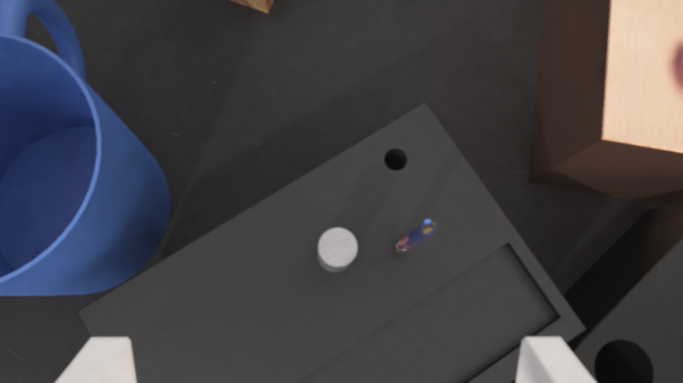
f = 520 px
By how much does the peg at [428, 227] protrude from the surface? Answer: 4.8 cm.
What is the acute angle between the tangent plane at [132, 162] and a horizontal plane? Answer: 89°.
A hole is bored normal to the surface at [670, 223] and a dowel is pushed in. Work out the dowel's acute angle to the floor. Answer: 0°.
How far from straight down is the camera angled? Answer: 13°.
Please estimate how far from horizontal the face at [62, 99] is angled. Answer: 88°.
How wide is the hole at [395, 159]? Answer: 0.9 cm.
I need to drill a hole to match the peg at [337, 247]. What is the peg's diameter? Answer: 1.3 cm.
